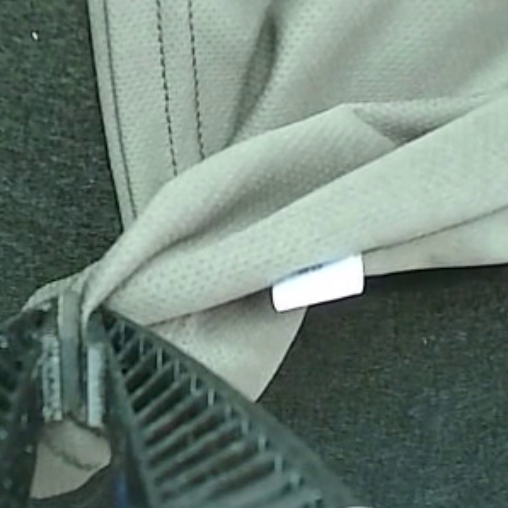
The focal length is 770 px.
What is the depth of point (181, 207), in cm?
14.4
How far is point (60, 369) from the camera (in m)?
0.129
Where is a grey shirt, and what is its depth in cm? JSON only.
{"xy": [387, 51], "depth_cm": 15.3}
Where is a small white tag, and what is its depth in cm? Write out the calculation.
Pixel: (319, 287)
Opposite edges: (272, 294), (363, 273)
Span in pixels = √((363 - 272)² + (294 - 273)²) = 93 px
Real span ≈ 1.8 cm
Distance = focal length · real span / span in pixels = 770 · 1.8 / 93 = 14.9 cm
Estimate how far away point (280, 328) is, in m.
0.163
